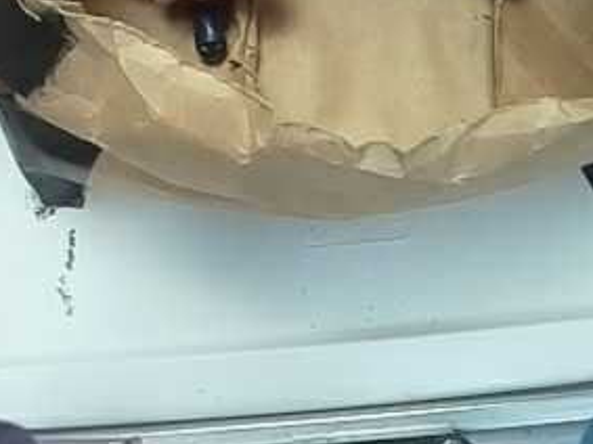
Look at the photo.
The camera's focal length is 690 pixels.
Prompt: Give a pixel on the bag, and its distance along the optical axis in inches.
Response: 348,158, 6.1 inches

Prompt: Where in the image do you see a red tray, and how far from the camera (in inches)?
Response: No red tray in this image

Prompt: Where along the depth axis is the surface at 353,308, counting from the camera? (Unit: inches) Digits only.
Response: 11.3

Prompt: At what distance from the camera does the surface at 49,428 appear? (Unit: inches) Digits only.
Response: 11.4

